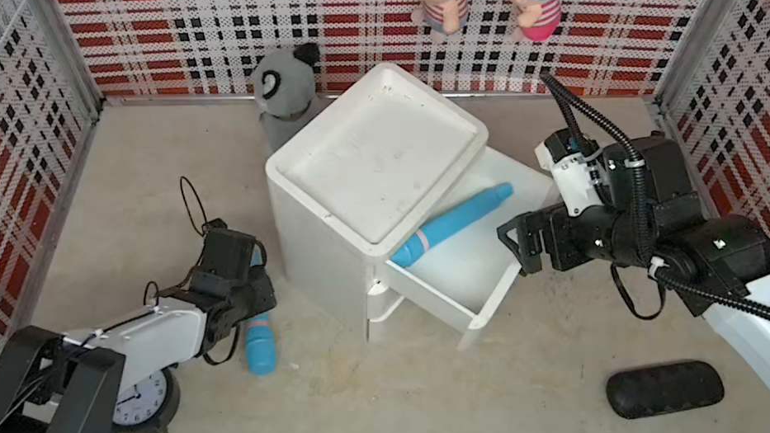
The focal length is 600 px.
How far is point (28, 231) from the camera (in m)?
1.05
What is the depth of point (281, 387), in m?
0.88
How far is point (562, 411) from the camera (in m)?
0.86
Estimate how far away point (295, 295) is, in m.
0.95
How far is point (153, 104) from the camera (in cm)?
127.4
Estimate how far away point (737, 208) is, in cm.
106.2
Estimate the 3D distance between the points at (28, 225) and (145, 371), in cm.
61.8
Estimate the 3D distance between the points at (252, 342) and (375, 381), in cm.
18.7
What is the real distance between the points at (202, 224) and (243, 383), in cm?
23.7
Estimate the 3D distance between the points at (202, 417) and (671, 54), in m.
1.07
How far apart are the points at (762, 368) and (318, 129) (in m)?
0.55
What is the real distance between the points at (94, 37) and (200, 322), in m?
0.73
